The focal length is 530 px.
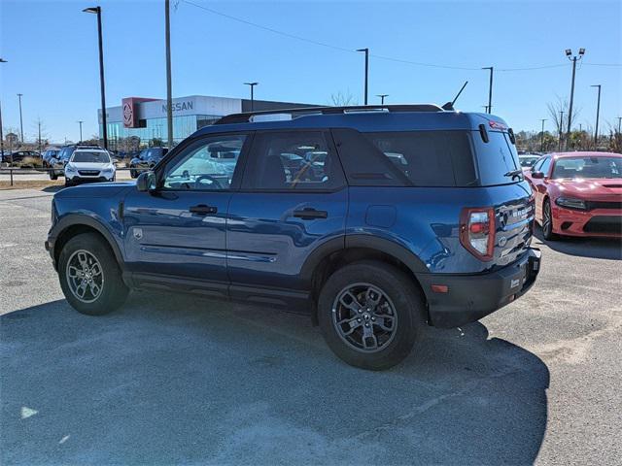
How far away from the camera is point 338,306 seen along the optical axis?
4094 millimetres

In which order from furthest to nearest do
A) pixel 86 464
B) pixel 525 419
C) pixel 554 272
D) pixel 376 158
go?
pixel 554 272, pixel 376 158, pixel 525 419, pixel 86 464

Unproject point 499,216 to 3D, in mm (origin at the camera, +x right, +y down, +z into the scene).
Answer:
(1316, -119, 3723)

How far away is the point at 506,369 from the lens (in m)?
4.06

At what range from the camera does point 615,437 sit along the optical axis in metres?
3.07

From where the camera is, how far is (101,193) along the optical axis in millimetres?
5215

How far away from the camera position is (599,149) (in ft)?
117

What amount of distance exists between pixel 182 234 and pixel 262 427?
208 cm

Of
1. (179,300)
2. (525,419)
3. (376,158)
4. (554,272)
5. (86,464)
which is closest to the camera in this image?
(86,464)

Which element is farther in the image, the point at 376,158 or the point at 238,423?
the point at 376,158

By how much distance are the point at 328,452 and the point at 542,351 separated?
7.74 ft

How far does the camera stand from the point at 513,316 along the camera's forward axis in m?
5.28

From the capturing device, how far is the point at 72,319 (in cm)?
517

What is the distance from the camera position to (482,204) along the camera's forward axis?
3.60 metres

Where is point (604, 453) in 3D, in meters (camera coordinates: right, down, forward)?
(1.60, 1.21, 2.90)

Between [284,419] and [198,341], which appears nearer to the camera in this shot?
[284,419]

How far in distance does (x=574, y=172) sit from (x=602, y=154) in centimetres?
75

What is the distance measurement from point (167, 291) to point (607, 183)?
7680 millimetres

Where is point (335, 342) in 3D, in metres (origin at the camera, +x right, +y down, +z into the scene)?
(0.19, 0.84, 4.11)

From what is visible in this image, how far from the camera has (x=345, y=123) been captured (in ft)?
13.5

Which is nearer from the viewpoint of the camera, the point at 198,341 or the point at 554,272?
the point at 198,341

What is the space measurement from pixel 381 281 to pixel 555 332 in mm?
2037

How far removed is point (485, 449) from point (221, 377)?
6.13 feet
